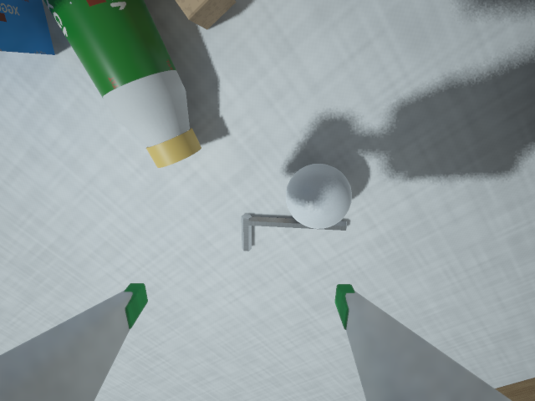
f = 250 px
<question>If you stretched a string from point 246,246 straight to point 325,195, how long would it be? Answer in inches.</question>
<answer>About 3.5 inches</answer>
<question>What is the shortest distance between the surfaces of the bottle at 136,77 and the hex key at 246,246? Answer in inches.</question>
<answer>About 2.4 inches</answer>
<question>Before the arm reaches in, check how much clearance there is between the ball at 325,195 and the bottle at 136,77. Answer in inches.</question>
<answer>About 2.4 inches</answer>
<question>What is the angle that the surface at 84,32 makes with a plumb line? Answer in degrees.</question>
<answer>About 84 deg</answer>
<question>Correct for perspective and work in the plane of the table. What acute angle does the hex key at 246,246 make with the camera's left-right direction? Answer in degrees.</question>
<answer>About 2 deg</answer>
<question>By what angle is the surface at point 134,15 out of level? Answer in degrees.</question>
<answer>About 62 deg</answer>
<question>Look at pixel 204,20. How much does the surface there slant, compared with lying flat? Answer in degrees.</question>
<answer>About 90 deg</answer>
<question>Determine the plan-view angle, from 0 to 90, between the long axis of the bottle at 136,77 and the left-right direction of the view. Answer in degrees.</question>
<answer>About 70 deg</answer>
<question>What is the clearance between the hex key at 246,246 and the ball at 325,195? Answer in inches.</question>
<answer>About 0.5 inches</answer>
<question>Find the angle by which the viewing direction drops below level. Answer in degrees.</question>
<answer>About 63 deg</answer>
